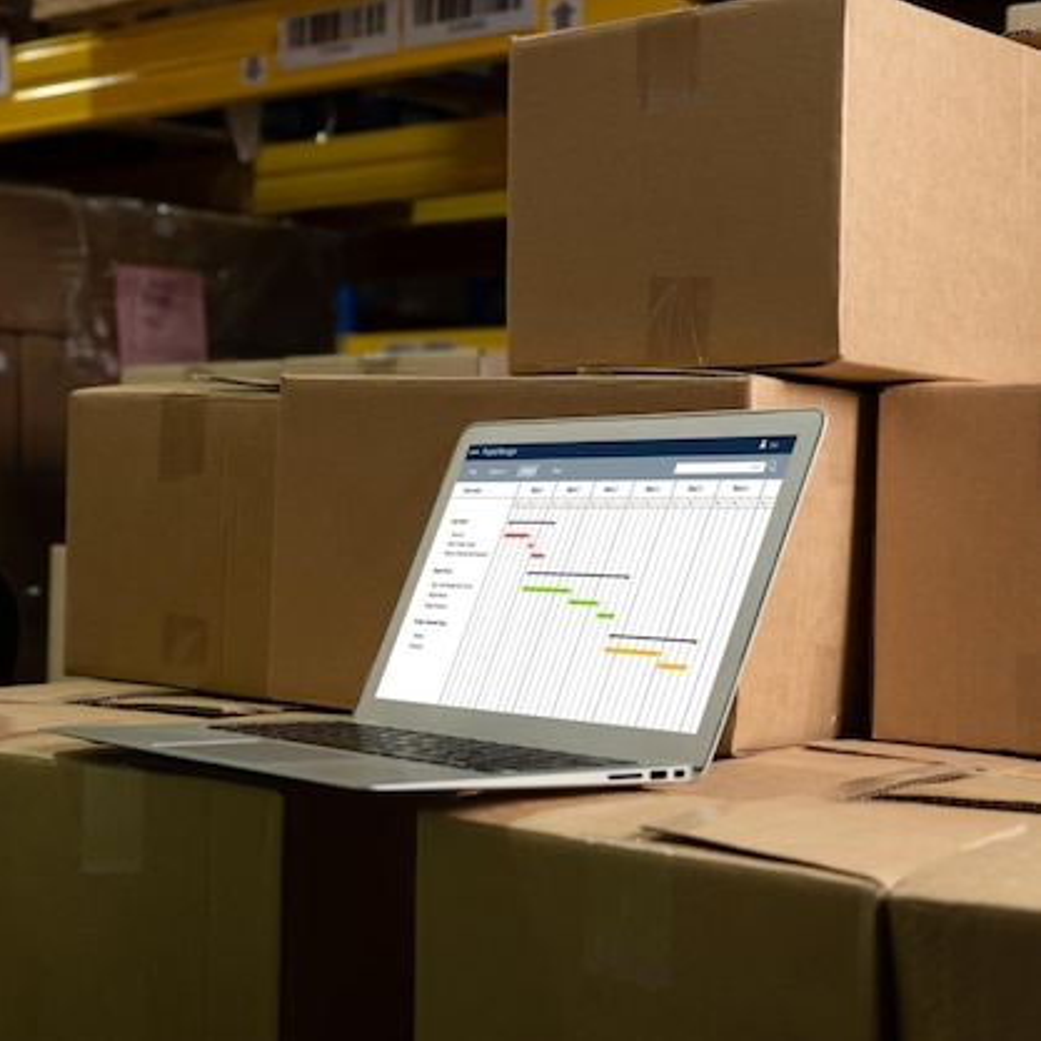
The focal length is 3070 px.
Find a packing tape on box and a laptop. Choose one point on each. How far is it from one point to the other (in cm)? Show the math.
Packing tape on box: at (111, 820), depth ~ 178.3 cm
Laptop: at (552, 612), depth ~ 183.1 cm
Offset in the image plane ~ 28.7 cm
Depth offset = 183.1 - 178.3 = 4.8 cm
Distance = sqrt(offset in the image plane**2 + depth offset**2) = sqrt(28.7**2 + 4.8**2) = 29.1 cm
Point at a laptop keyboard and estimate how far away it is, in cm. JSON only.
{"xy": [420, 745], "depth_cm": 178.4}
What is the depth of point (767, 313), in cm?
186.7
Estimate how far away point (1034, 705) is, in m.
1.84
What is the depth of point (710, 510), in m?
1.79
